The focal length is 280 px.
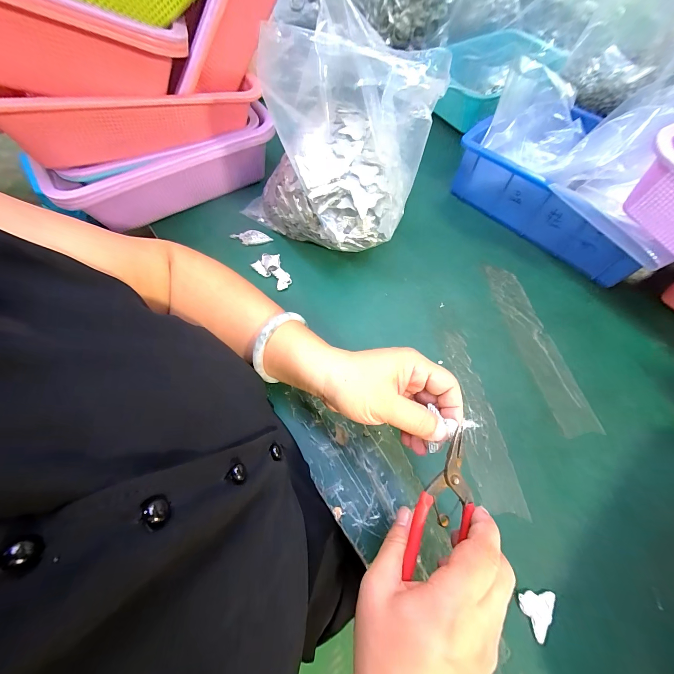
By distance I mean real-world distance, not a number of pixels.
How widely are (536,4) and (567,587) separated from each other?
97.7 centimetres

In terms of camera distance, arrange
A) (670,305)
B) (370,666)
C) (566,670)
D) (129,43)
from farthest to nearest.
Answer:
(670,305) → (129,43) → (566,670) → (370,666)

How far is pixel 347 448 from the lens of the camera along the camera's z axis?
29.2 cm

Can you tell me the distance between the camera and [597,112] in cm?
44.0

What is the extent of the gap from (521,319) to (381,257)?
0.200 meters

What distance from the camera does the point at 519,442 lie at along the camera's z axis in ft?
0.974

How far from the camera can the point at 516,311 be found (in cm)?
37.0

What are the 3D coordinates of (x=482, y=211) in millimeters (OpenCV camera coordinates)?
(233, -201, 455)

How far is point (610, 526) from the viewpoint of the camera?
26.2 centimetres

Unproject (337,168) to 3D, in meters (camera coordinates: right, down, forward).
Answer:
(0.001, -0.188, 0.318)

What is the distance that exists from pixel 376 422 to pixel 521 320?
0.271 m

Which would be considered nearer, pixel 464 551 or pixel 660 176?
pixel 464 551

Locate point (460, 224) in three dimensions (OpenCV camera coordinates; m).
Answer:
(0.196, -0.178, 0.449)

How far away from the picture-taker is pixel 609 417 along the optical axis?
0.307 meters

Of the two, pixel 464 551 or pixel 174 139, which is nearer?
pixel 464 551

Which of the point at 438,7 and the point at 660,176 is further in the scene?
the point at 438,7

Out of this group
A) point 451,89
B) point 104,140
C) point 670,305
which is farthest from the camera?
point 451,89

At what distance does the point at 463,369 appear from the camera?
335 millimetres

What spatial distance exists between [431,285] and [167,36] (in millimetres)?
381

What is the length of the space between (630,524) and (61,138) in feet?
2.269

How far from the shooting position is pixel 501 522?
0.866ft

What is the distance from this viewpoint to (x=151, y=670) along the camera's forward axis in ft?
0.363

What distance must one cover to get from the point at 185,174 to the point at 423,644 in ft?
1.695
